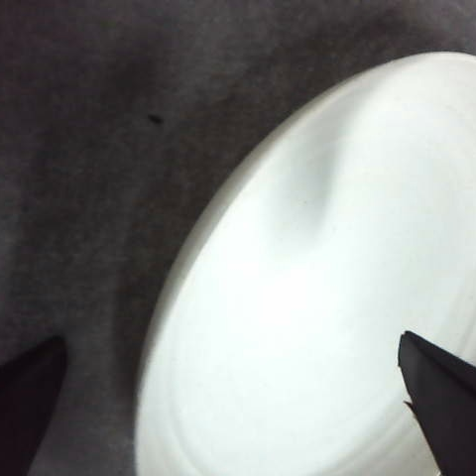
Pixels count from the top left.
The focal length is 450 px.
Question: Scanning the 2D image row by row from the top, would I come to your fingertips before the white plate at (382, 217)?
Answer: No.

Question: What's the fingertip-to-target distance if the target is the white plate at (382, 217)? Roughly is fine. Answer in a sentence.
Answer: It's 3 inches.

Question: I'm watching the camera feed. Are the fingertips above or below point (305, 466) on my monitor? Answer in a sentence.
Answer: The fingertips appear above point (305, 466) in the image.

